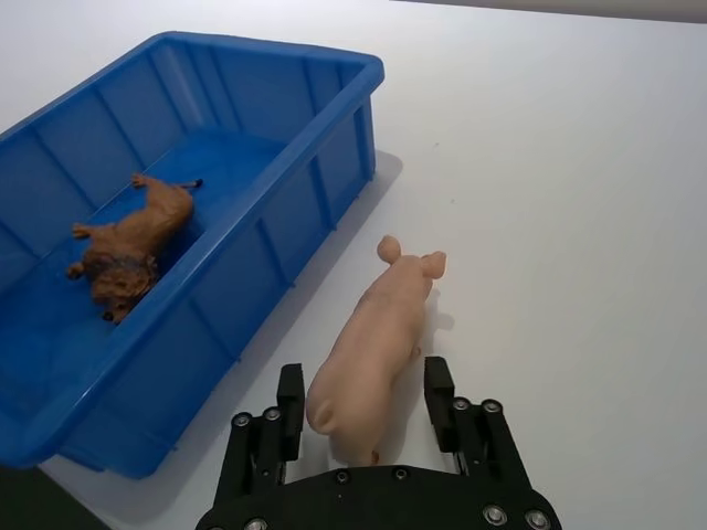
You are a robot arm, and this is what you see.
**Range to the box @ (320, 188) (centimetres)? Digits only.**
23

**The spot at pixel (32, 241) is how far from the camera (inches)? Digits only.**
10

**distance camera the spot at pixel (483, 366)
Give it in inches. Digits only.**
8

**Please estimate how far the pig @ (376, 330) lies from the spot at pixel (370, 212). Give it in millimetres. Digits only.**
120

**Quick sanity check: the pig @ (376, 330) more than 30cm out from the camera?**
no

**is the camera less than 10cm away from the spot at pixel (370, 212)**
no

